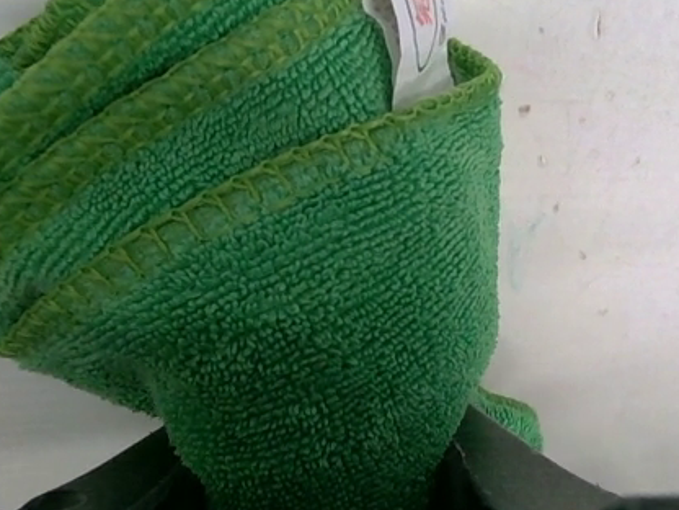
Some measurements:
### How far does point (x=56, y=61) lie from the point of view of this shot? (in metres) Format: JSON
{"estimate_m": 0.077}

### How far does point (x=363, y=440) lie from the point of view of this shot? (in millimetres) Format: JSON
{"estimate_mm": 86}

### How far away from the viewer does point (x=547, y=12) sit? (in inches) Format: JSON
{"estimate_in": 6.2}

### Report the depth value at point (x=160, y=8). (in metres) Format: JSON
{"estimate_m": 0.078}

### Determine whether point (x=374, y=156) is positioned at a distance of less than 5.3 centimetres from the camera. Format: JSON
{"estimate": false}

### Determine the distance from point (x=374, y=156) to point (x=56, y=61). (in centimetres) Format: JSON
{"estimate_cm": 3.9}

